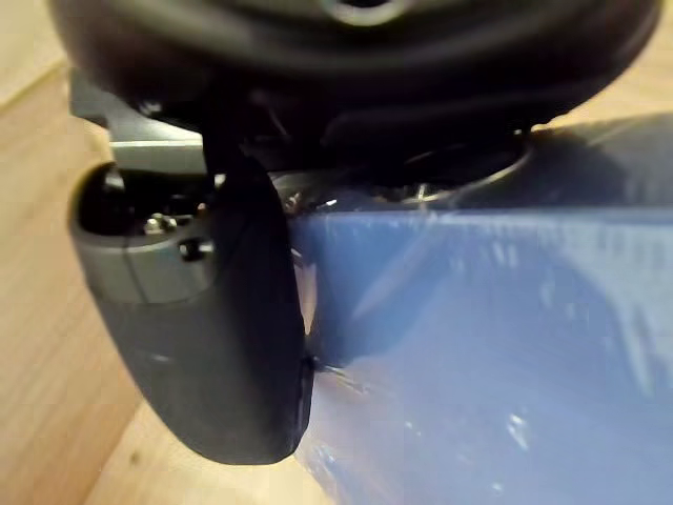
In this photo, does the spot at pixel column 300, row 354 lie less than 100 mm from the point the shot was taken from? Return a boolean.
Answer:
true
Depth reading at the spot at pixel column 276, row 315, in millimeters?
Answer:
It's about 69 mm away.
Let me know the depth of the spot at pixel column 402, row 323. Use millimeters.
Answer:
Around 72 mm.
Which one's further back, the spot at pixel column 514, row 384 or the spot at pixel column 66, row 22?
Answer:
The spot at pixel column 514, row 384 is deeper.
